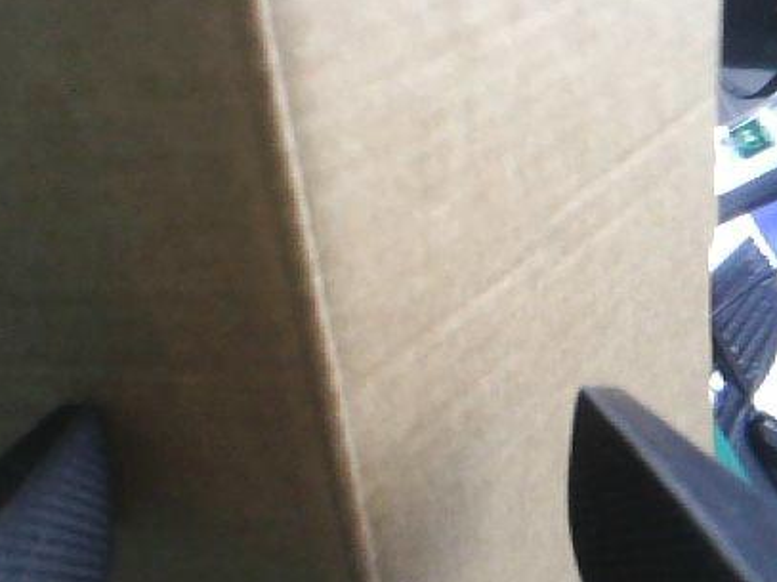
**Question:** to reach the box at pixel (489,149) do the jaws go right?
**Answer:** yes

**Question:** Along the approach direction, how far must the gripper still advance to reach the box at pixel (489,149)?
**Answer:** roughly 0.9 inches

